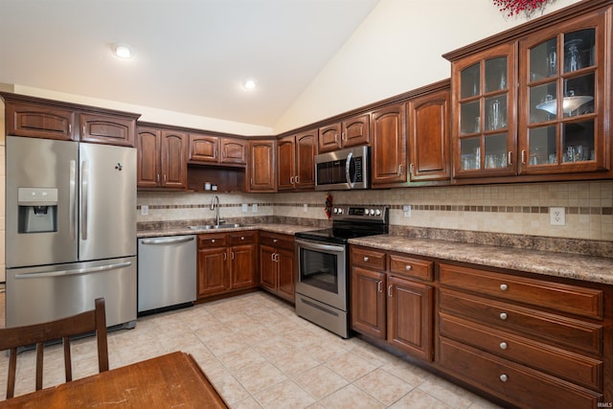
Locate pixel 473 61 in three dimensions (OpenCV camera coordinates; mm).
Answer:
(1173, -1002, 2146)

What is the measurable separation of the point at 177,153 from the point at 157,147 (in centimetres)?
25

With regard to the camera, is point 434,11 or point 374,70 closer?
point 434,11

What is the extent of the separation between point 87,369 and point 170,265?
50.5 inches

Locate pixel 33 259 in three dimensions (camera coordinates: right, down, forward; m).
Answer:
(-2.42, 0.48, 2.71)

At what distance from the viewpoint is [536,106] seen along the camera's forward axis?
6.17 feet

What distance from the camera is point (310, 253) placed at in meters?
3.28

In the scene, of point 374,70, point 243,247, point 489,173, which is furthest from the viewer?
point 243,247

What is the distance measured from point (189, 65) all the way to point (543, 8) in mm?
3351

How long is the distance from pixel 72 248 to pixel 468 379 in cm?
344

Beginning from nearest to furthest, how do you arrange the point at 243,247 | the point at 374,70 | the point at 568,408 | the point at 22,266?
the point at 568,408
the point at 22,266
the point at 374,70
the point at 243,247

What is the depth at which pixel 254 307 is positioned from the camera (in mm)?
3732

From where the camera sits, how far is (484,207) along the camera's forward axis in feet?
8.30

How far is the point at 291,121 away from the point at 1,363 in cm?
409

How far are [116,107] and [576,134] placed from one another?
445cm

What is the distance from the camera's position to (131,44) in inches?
121

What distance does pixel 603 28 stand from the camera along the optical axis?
162 centimetres

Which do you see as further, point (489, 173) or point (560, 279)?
point (489, 173)

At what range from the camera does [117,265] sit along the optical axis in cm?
309

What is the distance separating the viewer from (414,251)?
2318 millimetres

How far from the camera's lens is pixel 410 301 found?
236cm

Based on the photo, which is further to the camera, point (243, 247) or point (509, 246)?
point (243, 247)

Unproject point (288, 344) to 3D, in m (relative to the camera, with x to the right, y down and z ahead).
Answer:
(-0.16, 1.28, 2.81)
